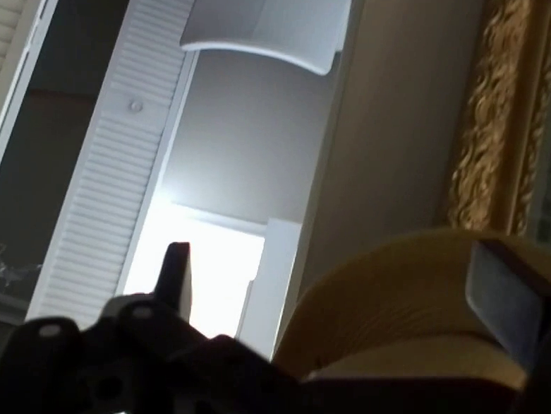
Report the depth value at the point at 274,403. 0.08 metres
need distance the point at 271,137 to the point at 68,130 0.88 metres
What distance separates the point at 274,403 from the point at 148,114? 2.36 metres
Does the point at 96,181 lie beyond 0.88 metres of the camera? yep
